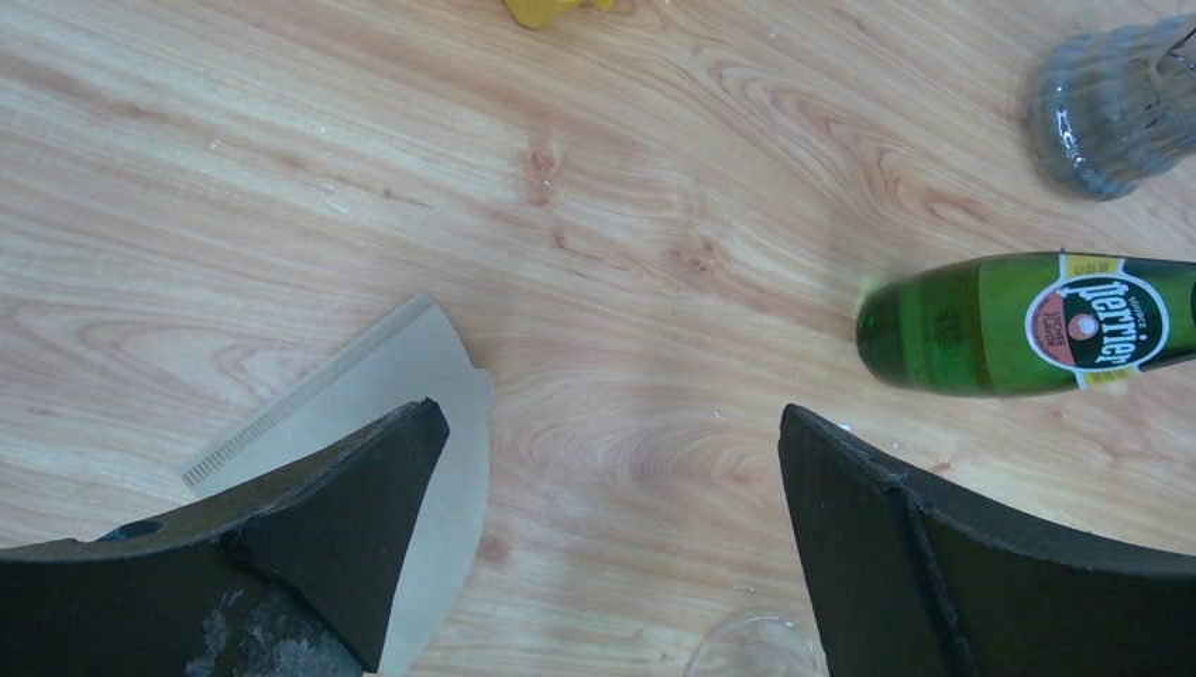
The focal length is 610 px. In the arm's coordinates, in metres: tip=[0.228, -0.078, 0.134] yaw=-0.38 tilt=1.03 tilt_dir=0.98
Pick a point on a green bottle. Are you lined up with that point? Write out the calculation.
Green bottle: pixel (1018, 323)
Where the gripper would land if lowered straight down: (504, 411)
Offset right in the picture ≈ 0.194 m
Offset up in the picture ≈ 0.039 m
Picture right, in the arm's axes = (cos(yaw), sin(yaw)) = (cos(-0.38), sin(-0.38)) = (0.929, -0.371)
Picture up, in the arm's axes = (-sin(yaw), cos(yaw)) = (0.371, 0.929)
Move = offset right * picture right + offset up * picture up = 0.194 * (0.929, -0.371) + 0.039 * (0.371, 0.929) = (0.195, -0.036) m
Target = tip + move = (0.228, -0.078) + (0.195, -0.036) = (0.423, -0.114) m
Length of the move = sqrt(0.195^2 + (-0.036)^2) = 0.198 m
Lined up (within 0.02 m)? 0.198 >= 0.02, so no
